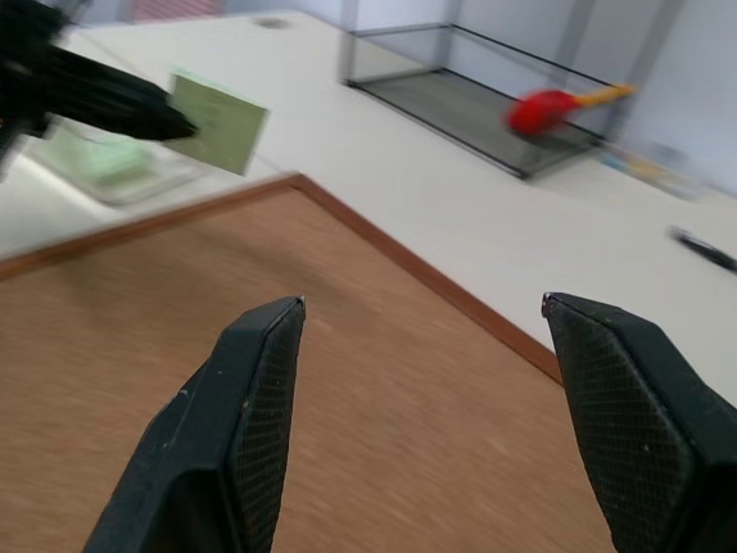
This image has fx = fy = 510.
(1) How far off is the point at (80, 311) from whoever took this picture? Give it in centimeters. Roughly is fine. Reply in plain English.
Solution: In camera coordinates, the point at (80, 311) has a depth of 29 cm.
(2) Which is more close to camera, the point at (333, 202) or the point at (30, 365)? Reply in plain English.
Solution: Comparing the point at (333, 202) with the point at (30, 365), the nearer to the camera is the point at (30, 365).
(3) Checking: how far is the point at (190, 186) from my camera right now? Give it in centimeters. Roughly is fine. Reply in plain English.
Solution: The depth of the point at (190, 186) is 42 cm.
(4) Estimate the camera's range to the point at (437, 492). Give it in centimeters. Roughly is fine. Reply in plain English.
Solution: The z-distance from the camera to the point at (437, 492) is 23 cm.
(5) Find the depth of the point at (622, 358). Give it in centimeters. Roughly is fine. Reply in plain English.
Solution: From where the picture was taken, the point at (622, 358) is about 7 cm away.
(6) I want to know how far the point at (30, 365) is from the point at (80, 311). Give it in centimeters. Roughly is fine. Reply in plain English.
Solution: The point at (30, 365) and the point at (80, 311) sit about 4 cm from each other.
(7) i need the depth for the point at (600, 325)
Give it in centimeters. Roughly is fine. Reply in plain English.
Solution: The camera is separated from the point at (600, 325) by 8 cm.
